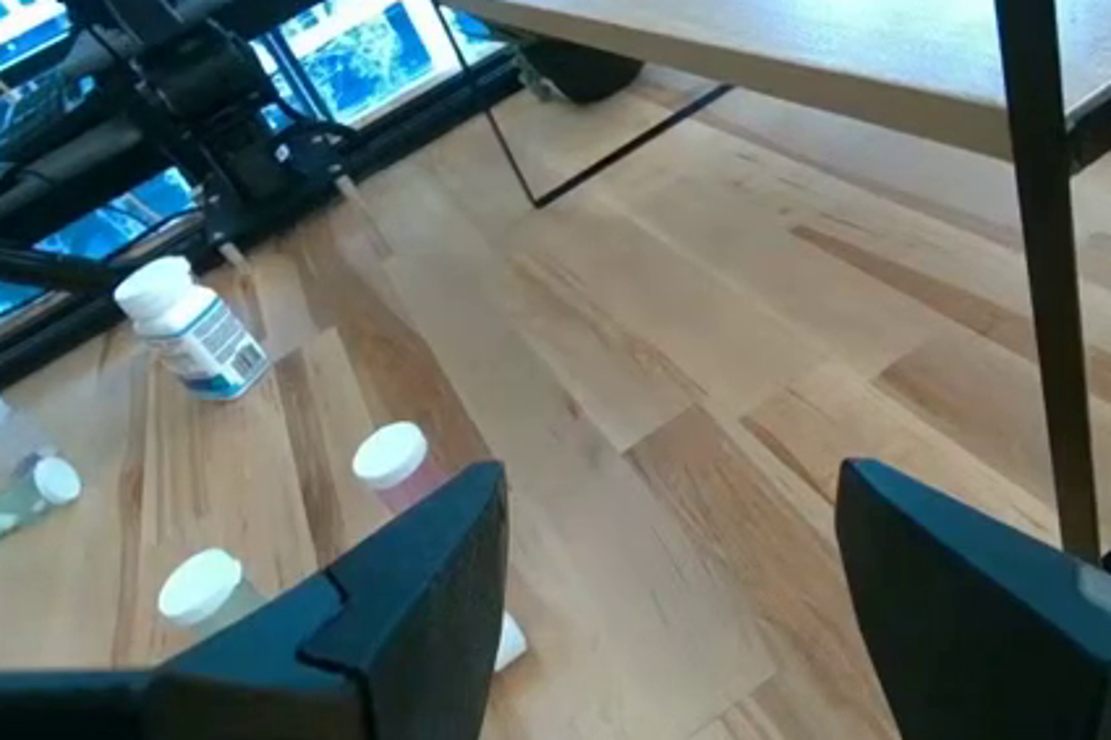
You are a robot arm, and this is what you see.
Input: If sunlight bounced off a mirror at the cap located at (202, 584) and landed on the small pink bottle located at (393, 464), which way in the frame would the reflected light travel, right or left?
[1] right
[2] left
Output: [1]
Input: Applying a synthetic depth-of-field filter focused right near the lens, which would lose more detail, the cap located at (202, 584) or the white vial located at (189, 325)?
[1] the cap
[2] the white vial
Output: [2]
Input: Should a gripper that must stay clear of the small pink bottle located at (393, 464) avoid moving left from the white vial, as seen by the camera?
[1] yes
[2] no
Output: [2]
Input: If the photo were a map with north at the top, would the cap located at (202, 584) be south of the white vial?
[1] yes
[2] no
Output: [1]
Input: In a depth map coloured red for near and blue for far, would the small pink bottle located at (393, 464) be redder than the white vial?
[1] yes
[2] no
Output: [1]
